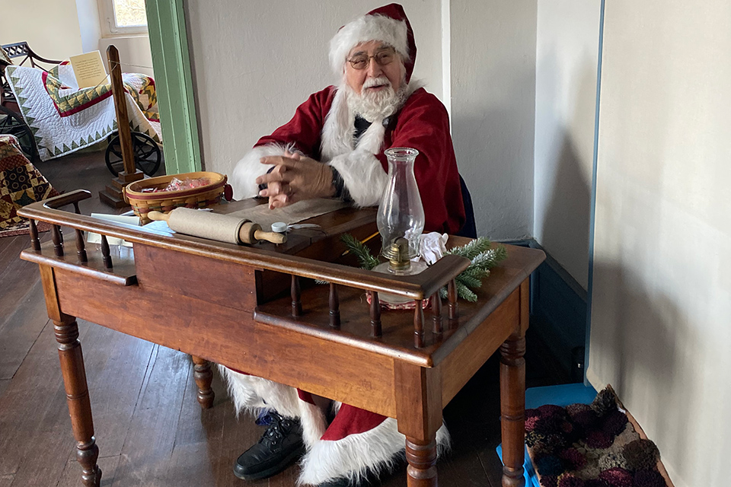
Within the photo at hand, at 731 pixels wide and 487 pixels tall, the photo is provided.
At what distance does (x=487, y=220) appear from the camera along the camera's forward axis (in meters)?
2.61

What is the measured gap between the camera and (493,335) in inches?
52.5

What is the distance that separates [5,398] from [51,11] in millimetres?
6740

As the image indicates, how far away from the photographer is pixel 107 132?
6.16 metres

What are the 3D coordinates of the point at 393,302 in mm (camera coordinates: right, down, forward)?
(52, 111, 1237)

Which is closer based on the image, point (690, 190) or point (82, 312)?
point (690, 190)

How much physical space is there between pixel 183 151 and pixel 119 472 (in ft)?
4.27

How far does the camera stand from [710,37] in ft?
4.02

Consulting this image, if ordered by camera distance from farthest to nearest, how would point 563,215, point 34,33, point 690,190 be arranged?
1. point 34,33
2. point 563,215
3. point 690,190

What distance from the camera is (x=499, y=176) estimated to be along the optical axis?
2.55 m

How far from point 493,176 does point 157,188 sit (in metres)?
1.30

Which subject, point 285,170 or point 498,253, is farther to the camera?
point 285,170

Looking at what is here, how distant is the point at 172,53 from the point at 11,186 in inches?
101

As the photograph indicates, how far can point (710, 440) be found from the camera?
1326 mm

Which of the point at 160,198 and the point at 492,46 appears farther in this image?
the point at 492,46

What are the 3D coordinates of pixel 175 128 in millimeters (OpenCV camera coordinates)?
(-761, -462, 2633)

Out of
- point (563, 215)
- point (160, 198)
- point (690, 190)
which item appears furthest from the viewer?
point (563, 215)

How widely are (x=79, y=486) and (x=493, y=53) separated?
1952 millimetres

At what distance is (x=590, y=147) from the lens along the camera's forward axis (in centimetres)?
200

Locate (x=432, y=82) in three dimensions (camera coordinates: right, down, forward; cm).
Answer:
(27, -64, 261)

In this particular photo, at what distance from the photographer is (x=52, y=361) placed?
2.58 meters

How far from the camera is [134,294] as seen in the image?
145 centimetres

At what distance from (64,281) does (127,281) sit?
10.8 inches
